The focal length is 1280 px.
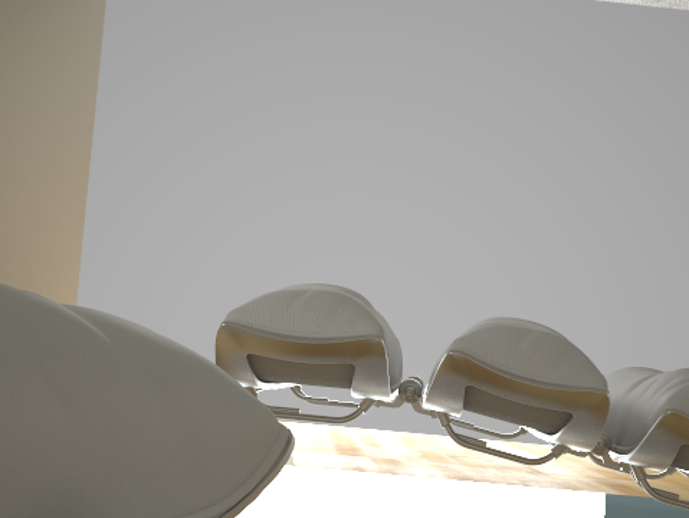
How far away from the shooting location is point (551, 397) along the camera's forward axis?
0.91 meters

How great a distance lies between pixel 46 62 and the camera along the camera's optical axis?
6901mm

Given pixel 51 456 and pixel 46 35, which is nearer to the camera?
pixel 51 456

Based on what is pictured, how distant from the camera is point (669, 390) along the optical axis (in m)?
0.95

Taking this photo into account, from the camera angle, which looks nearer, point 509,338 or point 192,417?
point 192,417

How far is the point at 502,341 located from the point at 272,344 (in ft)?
0.55

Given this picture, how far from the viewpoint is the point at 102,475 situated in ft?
1.54

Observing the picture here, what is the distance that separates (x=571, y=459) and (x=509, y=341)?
5.09 meters

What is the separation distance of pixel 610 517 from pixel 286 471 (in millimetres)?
1047

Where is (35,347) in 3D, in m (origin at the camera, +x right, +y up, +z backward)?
(-0.11, -0.03, -0.45)

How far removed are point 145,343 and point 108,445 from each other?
0.06 meters

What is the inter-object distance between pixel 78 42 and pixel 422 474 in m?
3.60

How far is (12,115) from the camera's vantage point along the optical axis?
271 inches

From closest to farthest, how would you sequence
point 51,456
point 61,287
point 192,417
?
point 51,456 → point 192,417 → point 61,287

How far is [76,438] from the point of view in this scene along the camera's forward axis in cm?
46

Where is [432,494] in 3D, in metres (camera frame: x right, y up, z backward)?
(0.26, -0.69, -3.71)

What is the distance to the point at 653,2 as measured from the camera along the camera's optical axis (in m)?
7.00

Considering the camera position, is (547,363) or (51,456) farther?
(547,363)

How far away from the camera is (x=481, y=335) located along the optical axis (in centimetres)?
93

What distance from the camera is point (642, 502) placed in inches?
159

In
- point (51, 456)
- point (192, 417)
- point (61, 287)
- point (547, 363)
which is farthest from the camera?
point (61, 287)

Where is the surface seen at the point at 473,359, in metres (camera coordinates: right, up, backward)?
(0.09, -0.07, -0.91)

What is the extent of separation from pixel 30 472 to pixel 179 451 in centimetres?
8
